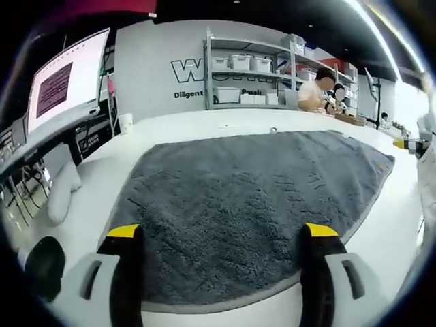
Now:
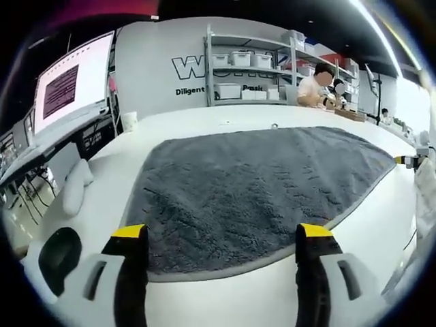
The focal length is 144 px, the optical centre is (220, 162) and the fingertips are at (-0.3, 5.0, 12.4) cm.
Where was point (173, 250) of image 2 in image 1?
[155, 277]
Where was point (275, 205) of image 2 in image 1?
[279, 224]
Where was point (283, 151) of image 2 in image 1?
[285, 157]
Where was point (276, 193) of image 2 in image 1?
[280, 209]
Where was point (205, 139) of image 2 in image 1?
[200, 144]
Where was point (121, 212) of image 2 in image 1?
[104, 224]
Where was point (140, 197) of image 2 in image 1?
[123, 210]
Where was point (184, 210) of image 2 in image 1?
[170, 230]
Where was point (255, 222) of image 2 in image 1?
[255, 245]
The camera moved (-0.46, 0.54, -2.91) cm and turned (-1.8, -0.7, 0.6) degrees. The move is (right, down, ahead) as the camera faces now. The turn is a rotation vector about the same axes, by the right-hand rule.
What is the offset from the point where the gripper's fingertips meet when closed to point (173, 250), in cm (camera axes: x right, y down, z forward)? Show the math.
In image 1: (155, 277)
Lens distortion: too large to triangulate
Depth ~ 10.5 cm
Right of the camera ~ -4.2 cm
Down from the camera ~ 7.7 cm
From the fingertips = (right, down, depth) - fingertips = (-4.2, 7.7, 10.5) - (-0.3, 5.0, 12.4) = (-3.9, 2.7, -1.9) cm
Between the fingers? no
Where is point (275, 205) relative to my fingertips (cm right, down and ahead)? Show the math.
In image 1: (279, 224)
Lens distortion: too large to triangulate
Depth ~ 14.8 cm
Right of the camera ~ 6.1 cm
Down from the camera ~ 4.8 cm
From the fingertips = (right, down, depth) - fingertips = (6.1, 4.8, 14.8) - (-0.3, 5.0, 12.4) = (6.4, -0.2, 2.4) cm
Between the fingers? no
